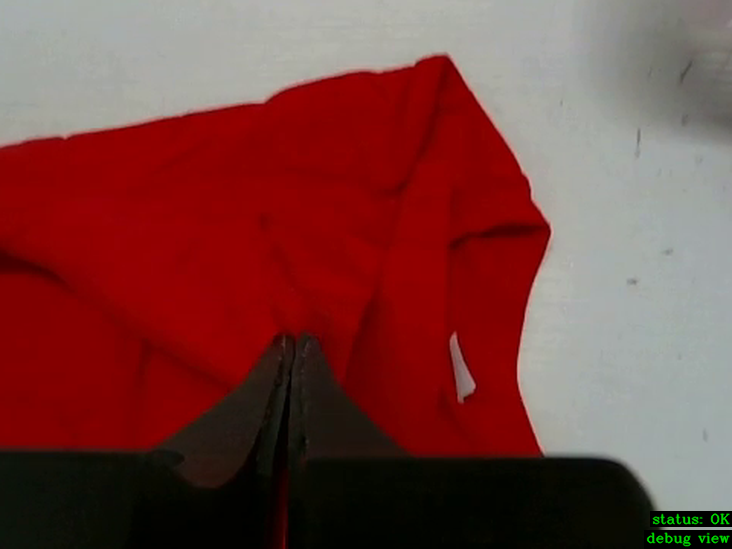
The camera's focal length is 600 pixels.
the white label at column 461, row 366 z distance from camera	27.6 centimetres
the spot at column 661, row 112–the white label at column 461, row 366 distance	16.0 centimetres
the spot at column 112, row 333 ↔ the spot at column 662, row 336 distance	26.6 centimetres
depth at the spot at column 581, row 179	29.8 centimetres
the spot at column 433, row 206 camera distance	29.2 centimetres
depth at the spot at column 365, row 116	30.5 centimetres
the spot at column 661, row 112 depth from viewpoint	30.1 centimetres
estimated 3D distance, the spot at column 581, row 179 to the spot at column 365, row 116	11.0 centimetres
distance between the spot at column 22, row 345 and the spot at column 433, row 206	22.4 centimetres
